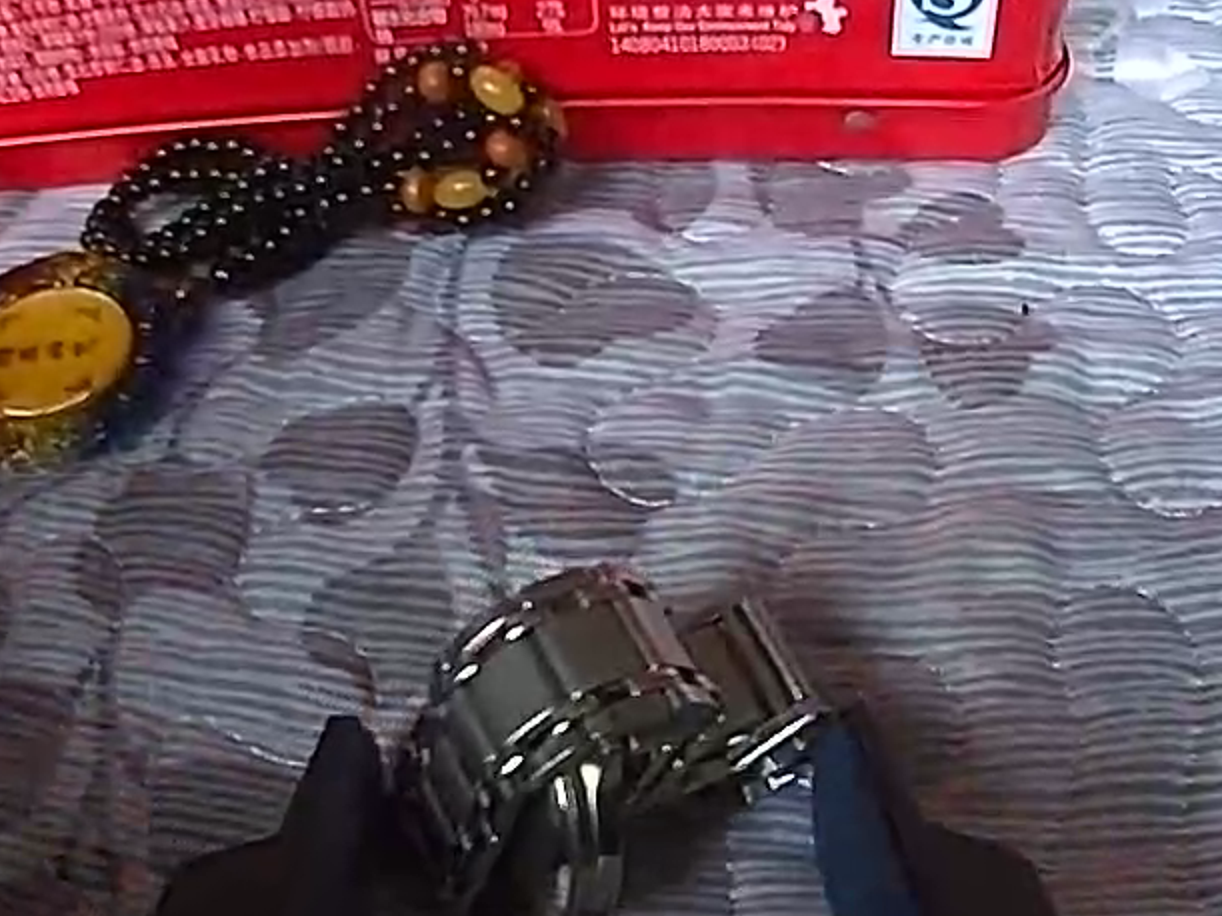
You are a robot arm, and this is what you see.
1. For this image, determine the depth of the silver metal watch located at column 561, row 669.
10.6 cm.
2. For this image, determine the depth of the white patterned bedspread located at column 1201, row 469.
14.3 cm.
3. Guess the length of the silver metal watch located at column 561, row 669.
4.2 cm.
4. will need to grip the silver metal watch located at column 561, row 669, how wide is it
2.4 cm.
